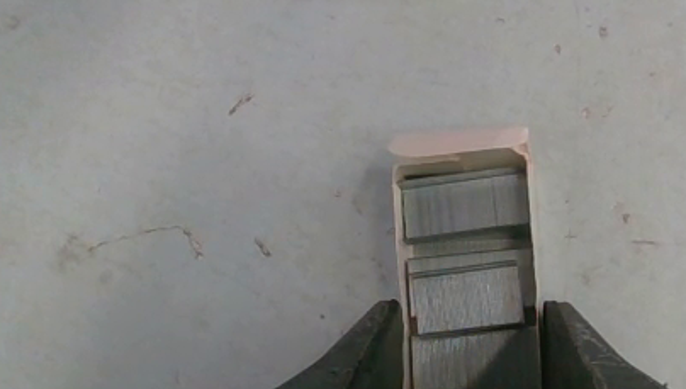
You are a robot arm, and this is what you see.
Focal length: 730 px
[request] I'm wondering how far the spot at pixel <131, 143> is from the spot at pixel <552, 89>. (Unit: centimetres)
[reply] 10.7 cm
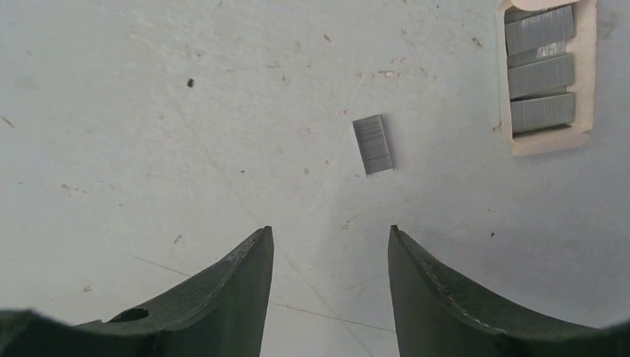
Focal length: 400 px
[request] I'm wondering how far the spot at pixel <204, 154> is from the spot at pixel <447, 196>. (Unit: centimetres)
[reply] 11.7 cm
